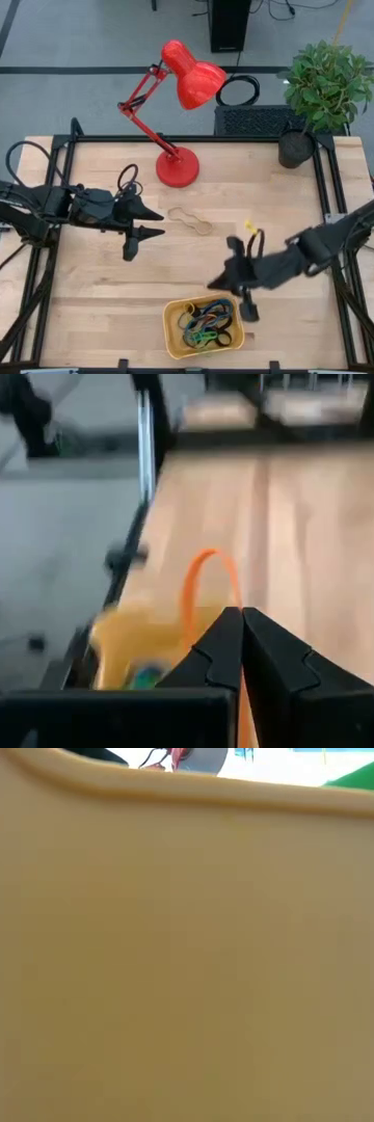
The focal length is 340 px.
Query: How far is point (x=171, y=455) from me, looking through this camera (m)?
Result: 0.597 m
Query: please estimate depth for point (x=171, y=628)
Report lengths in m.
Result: 0.341 m
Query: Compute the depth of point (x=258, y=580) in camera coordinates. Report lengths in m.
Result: 0.405 m
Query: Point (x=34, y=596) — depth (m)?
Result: 1.494 m
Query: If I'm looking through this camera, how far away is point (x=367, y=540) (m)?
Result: 0.411 m
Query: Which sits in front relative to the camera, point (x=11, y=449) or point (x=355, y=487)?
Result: point (x=355, y=487)
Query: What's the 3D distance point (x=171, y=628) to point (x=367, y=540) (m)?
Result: 0.270 m
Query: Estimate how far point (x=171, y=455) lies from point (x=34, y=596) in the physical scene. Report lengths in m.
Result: 1.149 m
